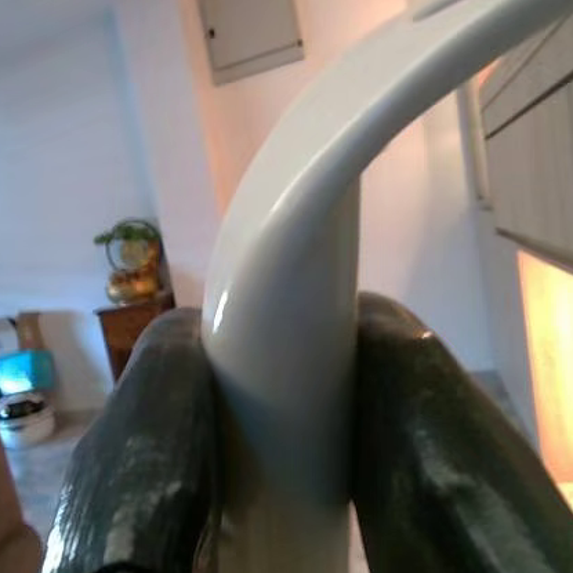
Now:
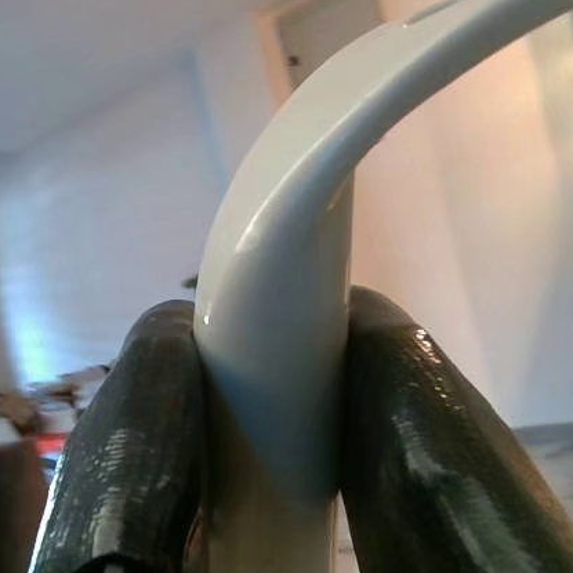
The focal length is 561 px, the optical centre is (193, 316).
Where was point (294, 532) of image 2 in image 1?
on the gripper
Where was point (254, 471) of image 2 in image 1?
on the gripper
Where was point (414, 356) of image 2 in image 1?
on the gripper
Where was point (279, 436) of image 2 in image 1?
on the gripper
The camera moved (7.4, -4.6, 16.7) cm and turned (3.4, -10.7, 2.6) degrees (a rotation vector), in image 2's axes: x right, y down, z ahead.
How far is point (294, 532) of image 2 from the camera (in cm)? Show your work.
Same point in image 1: it moves with the camera, so can't triangulate
Depth by eye ≈ 8.4 cm
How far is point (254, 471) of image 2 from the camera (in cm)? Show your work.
Same point in image 1: it moves with the camera, so can't triangulate
Depth by eye ≈ 7.9 cm
